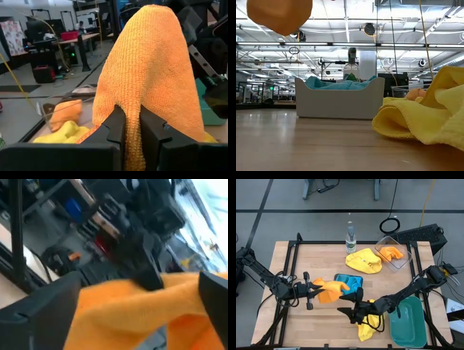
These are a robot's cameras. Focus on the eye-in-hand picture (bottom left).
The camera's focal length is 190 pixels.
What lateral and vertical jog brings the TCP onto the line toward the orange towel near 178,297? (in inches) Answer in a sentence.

Shift it 1.0 inches to the right and 0.7 inches down.

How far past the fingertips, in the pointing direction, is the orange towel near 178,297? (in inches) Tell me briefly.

0.3 inches from the fingertips.

